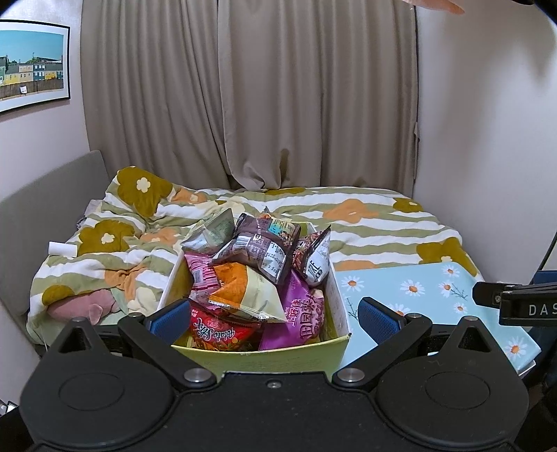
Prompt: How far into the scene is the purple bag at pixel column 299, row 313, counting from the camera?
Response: around 0.324 metres

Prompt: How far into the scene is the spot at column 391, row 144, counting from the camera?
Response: around 1.464 metres

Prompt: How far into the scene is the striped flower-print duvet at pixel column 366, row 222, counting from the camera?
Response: around 1.122 metres

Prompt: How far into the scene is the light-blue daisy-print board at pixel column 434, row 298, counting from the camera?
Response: around 0.472 metres

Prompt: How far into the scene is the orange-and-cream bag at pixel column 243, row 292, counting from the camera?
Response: around 0.298 metres

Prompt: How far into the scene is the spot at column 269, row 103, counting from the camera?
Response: around 1.297 metres

